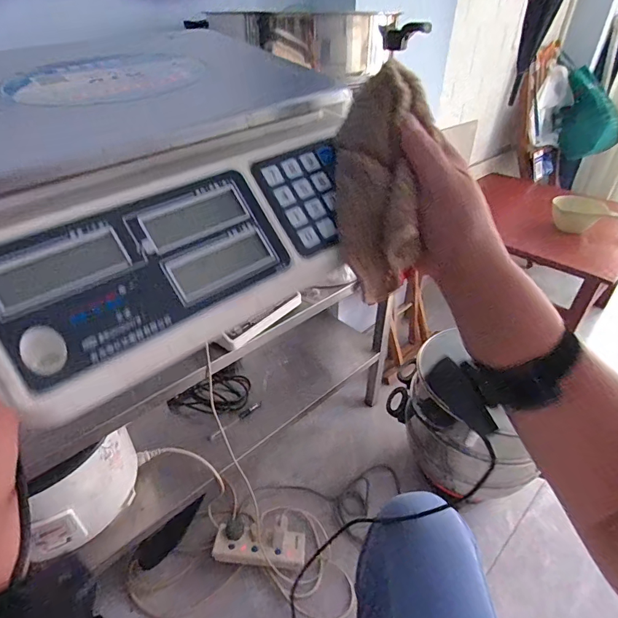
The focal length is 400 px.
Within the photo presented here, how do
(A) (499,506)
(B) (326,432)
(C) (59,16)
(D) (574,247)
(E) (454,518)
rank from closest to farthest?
(E) (454,518) → (C) (59,16) → (A) (499,506) → (B) (326,432) → (D) (574,247)

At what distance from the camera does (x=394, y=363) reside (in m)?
1.40

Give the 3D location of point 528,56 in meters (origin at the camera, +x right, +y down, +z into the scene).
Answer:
(0.611, -0.702, 1.123)

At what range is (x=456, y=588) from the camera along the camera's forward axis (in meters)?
0.51

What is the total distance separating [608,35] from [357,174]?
2.28 m

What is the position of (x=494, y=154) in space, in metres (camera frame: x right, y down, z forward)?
(0.825, -0.686, 1.791)

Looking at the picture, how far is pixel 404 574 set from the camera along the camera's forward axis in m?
0.54

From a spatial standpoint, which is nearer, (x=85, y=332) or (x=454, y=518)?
(x=85, y=332)

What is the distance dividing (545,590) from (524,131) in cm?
170.8

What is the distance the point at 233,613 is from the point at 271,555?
0.437 ft

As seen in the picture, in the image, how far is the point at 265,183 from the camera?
0.944ft

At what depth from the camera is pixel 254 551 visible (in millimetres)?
881

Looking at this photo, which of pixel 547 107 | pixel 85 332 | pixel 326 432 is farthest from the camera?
pixel 547 107

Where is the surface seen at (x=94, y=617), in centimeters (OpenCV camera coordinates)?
(-42.1, 60.7, 79.3)

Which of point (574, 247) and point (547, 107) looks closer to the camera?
point (574, 247)

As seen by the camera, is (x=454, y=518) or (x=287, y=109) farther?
(x=454, y=518)

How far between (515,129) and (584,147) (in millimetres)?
473

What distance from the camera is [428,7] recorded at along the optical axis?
105.5cm

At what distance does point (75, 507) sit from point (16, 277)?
59.3cm

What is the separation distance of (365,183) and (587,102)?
2.09m

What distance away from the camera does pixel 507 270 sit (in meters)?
0.30

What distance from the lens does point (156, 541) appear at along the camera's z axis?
0.90 m

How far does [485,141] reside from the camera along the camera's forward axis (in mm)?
1733
